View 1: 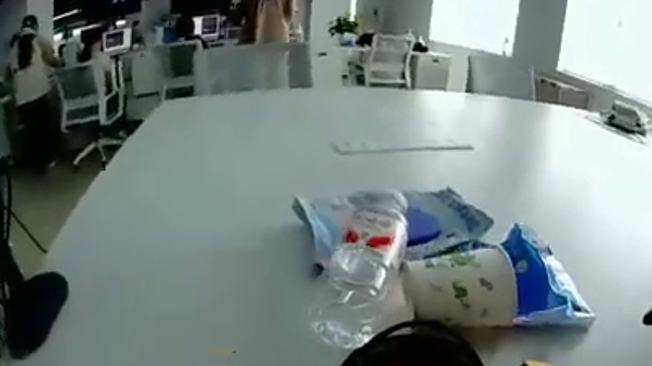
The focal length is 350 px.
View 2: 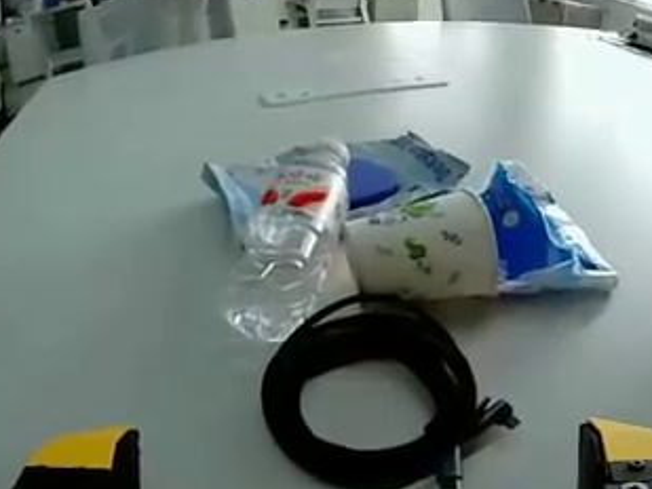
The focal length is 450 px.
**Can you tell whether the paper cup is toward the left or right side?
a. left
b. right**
b.

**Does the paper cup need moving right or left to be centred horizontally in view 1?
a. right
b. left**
b.

